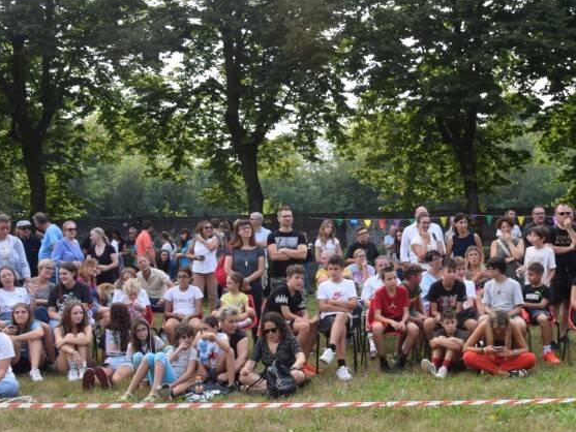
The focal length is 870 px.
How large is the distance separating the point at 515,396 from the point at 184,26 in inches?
718

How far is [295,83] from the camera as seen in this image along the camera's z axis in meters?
23.7

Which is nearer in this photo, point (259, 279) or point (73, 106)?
point (259, 279)

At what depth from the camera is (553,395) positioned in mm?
7725

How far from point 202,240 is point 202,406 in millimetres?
4633

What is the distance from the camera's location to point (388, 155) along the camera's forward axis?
25.2m

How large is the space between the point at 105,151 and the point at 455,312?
2018cm

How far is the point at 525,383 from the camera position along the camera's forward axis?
8456mm

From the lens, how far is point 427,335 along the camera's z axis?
9.81 meters

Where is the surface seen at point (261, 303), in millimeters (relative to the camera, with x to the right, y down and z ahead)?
(-325, 1102, 11135)

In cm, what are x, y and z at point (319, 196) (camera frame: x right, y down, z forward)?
(214, -129, 5908)

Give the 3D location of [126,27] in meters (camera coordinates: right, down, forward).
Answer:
(-4.05, -4.81, 22.86)

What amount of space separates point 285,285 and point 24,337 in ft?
9.73

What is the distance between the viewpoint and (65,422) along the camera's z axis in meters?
7.50

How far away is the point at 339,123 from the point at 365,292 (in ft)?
50.1

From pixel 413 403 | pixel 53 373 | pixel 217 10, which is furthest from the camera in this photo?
pixel 217 10

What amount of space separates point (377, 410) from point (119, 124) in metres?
20.1

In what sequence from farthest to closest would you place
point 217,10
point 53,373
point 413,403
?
point 217,10
point 53,373
point 413,403

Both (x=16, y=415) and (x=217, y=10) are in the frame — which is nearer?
(x=16, y=415)

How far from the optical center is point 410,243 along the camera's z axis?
12.0 metres

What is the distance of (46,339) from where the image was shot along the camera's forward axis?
410 inches

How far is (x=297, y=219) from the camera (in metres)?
22.7
